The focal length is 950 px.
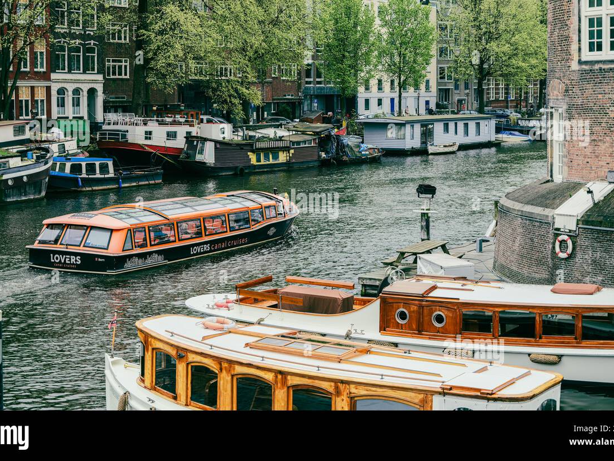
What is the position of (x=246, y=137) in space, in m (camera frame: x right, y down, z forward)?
(-4.71, -7.20, 74.13)

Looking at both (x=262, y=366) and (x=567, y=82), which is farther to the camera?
(x=567, y=82)

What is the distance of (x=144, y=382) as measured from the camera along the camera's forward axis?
1868 cm

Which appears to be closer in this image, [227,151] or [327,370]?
[327,370]

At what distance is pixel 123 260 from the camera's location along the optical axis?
117ft

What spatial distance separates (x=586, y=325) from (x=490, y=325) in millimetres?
2236

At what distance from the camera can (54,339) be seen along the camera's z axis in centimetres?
2712

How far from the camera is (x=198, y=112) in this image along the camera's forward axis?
250 feet

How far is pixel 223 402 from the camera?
17033 millimetres

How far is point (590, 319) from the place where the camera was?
73.3ft

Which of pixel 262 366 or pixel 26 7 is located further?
pixel 26 7

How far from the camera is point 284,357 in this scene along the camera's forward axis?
1709 cm

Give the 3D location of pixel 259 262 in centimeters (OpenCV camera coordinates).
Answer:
(-193, 130, 3860)

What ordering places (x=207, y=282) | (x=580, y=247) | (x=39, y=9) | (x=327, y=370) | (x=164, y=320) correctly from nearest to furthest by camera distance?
1. (x=327, y=370)
2. (x=164, y=320)
3. (x=580, y=247)
4. (x=207, y=282)
5. (x=39, y=9)

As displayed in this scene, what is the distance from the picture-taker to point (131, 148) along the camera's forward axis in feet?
227

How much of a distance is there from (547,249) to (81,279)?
16670mm

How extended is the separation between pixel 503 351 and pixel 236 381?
304 inches

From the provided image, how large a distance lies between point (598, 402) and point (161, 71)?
195 ft

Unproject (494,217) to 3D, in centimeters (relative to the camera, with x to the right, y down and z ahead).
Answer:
(840, -58, 4271)

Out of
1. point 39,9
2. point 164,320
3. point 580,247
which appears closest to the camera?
point 164,320

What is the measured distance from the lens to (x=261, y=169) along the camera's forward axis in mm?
72693

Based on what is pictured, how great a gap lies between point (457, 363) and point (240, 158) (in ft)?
181

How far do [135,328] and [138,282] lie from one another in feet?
20.9
